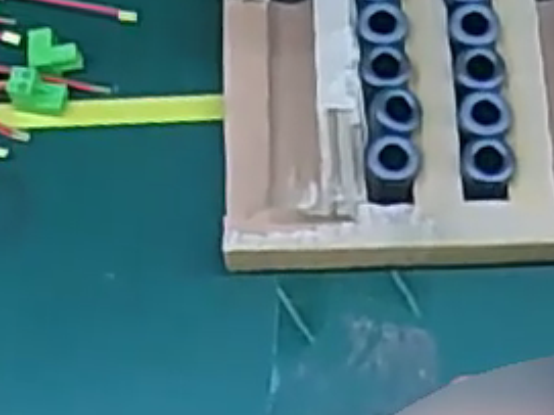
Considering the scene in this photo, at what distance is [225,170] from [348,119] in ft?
0.158

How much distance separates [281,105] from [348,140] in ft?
0.140

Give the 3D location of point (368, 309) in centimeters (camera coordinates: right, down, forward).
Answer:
(3.2, 3.5, 40.0)

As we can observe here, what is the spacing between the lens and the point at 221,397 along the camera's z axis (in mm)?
389

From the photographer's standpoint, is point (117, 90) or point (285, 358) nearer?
point (285, 358)

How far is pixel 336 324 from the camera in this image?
398 millimetres

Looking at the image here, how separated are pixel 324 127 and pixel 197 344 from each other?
3.33 inches

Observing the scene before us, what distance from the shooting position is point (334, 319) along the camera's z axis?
15.70 inches

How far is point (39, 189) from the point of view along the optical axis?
41.7 centimetres

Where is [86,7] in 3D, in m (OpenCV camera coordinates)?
(-0.072, -0.076, 0.452)

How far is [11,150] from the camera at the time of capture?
42.4 cm

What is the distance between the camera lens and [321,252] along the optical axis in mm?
385

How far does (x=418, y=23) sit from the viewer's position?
0.415m

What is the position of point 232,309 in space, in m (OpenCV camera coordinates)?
(-0.015, 0.035, 0.399)

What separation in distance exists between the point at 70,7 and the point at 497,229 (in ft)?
0.613

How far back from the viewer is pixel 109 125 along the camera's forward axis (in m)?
0.424

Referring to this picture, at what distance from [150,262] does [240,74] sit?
0.077 meters

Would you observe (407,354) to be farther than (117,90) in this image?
No

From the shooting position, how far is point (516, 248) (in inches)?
15.09

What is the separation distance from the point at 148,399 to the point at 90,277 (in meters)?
0.047
